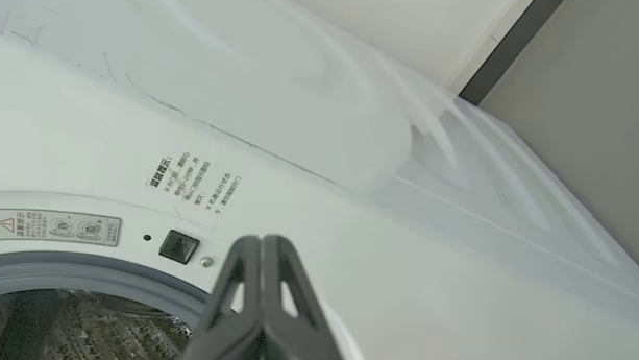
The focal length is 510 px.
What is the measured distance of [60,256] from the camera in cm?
34.3

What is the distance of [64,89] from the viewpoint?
260mm

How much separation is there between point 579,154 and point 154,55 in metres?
0.62

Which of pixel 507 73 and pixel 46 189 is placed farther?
pixel 507 73

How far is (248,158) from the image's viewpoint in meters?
0.30

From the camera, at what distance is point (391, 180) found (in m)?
0.38

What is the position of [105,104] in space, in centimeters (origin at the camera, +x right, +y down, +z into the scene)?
(-11.5, -4.1, 26.8)

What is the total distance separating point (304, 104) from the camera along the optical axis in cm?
40.7

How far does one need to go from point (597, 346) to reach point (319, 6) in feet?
2.16

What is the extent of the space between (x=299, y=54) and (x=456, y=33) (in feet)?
1.61

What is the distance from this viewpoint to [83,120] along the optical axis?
0.27m

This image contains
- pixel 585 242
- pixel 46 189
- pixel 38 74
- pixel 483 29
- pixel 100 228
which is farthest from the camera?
pixel 483 29

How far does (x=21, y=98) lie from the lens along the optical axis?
0.853 ft

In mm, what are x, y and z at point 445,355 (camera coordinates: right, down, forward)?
(99, 138, 410)

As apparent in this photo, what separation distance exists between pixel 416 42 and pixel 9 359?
0.80 meters

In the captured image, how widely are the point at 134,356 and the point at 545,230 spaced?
0.62 metres

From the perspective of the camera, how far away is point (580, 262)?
1.570 ft

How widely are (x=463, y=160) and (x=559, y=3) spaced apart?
0.52 metres

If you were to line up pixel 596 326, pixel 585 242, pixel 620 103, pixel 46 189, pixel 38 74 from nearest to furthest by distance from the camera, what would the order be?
pixel 38 74 → pixel 46 189 → pixel 596 326 → pixel 585 242 → pixel 620 103

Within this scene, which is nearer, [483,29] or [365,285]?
[365,285]

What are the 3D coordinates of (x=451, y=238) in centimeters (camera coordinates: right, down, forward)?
(8.7, 3.9, 35.4)

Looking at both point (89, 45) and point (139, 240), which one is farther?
point (139, 240)

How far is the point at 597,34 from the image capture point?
813 mm
